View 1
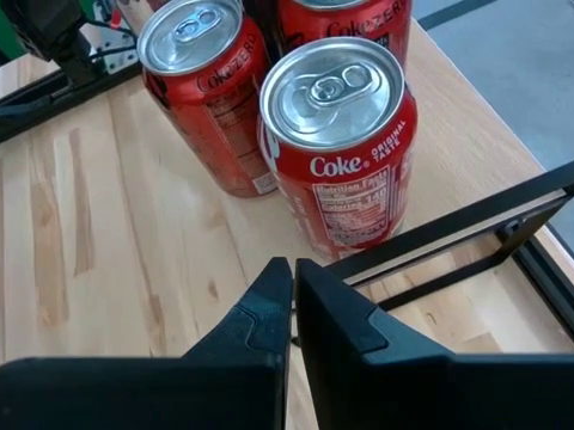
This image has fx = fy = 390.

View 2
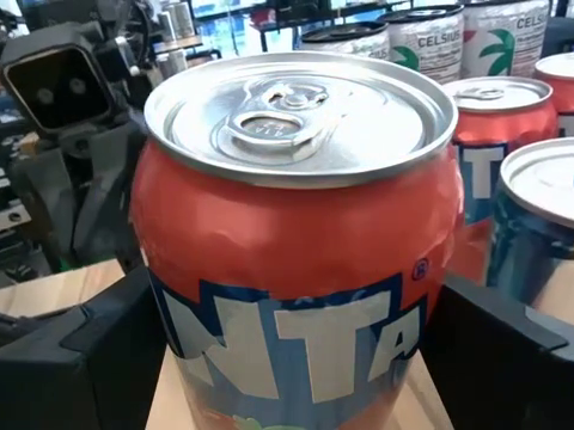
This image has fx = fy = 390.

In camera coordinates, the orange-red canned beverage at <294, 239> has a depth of 5.9 cm.
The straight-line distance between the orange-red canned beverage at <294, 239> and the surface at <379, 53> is 20.8 cm.
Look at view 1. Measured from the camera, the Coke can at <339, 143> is 13.9 cm away.
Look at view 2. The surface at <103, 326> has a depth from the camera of 6.5 cm.
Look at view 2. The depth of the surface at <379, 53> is 23.3 cm.
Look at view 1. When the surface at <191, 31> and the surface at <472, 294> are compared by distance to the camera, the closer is the surface at <191, 31>.
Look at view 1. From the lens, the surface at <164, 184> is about 48.2 cm away.
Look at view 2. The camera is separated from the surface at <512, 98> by 20.4 cm.
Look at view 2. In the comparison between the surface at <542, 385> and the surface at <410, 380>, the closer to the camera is the surface at <542, 385>.
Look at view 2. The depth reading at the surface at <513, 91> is 21.1 cm.
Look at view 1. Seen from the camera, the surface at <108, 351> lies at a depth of 40.7 cm.
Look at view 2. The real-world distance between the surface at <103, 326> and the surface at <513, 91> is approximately 22.7 cm.
